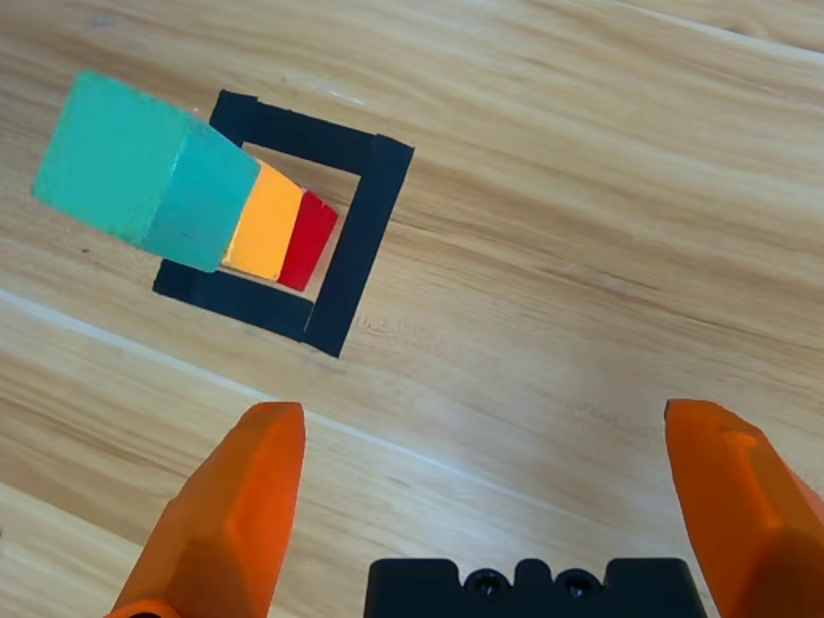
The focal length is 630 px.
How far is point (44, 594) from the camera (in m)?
0.31
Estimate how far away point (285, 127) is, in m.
0.30
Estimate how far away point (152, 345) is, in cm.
30.4
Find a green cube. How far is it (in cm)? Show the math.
Position in the image: (132, 165)
Edges: (118, 236), (176, 108)
Size in pixels = √((176 − 118)² + (236 − 108)²) = 141 px
Actual size ≈ 4.0 cm
Depth = focal length × actual size / size in pixels = 630 × 4.0 / 141 = 17.9 cm
